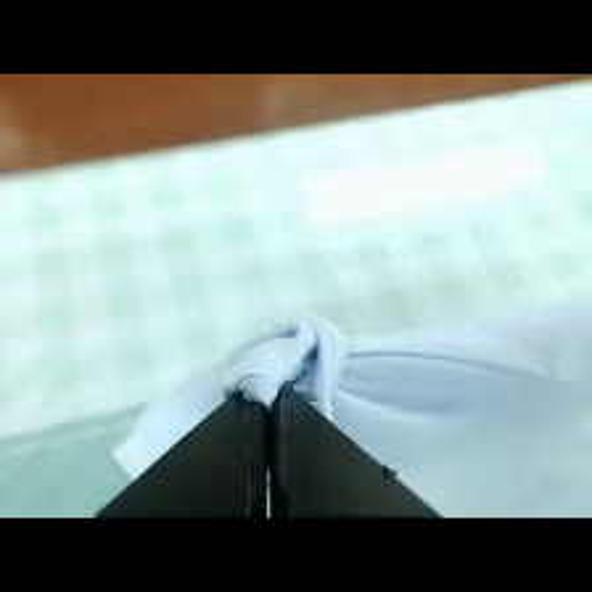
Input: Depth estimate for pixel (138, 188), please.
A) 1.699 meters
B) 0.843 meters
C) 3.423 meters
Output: B
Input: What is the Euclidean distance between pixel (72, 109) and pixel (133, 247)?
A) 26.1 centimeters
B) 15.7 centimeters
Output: A
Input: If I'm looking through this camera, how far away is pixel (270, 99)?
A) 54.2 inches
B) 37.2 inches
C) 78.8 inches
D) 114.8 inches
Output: B
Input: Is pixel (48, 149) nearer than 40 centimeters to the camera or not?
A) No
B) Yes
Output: A
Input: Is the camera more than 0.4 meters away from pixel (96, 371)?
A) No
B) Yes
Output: B
